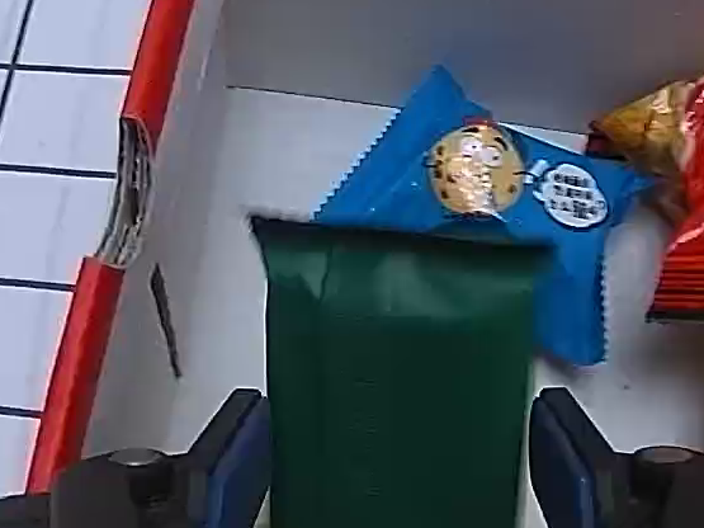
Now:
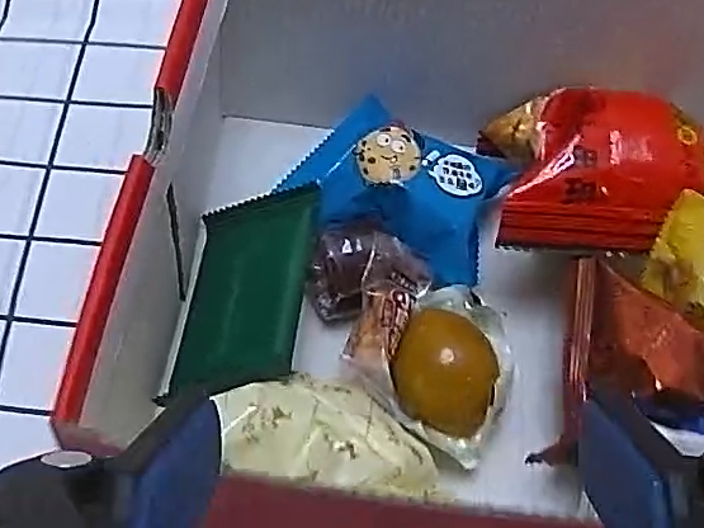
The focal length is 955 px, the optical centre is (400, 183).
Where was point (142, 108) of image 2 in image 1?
[113, 82]
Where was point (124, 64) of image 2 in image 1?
[90, 9]
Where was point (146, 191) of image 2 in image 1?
[111, 316]
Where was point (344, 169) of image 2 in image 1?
[413, 188]
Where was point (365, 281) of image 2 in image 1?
hidden
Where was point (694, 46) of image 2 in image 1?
out of view
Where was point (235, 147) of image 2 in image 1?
[248, 135]
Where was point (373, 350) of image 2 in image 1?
hidden
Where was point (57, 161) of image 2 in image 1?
out of view
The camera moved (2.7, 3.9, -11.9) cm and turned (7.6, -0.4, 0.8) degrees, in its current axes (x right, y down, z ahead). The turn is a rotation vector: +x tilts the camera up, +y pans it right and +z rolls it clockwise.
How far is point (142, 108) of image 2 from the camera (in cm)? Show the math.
Same point in image 1: (113, 82)
Lens distortion: too large to triangulate
Depth: about 41.5 cm
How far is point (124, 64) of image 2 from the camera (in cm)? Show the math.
Same point in image 1: (90, 9)
Lens distortion: too large to triangulate
Depth: about 43.2 cm
